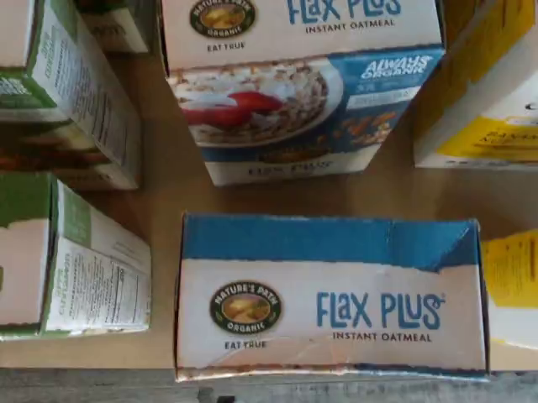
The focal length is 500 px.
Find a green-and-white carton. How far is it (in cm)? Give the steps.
Position in the image: (76, 270)
Edges: (75, 194), (75, 335)
Size in pixels = 335 - 194 = 141 px
Real size ≈ 6.5 cm
Distance = focal length * real size / size in pixels = 500 * 6.5 / 141 = 23.0 cm
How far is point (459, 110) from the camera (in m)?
0.334
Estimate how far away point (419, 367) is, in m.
0.201
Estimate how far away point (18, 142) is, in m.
0.292
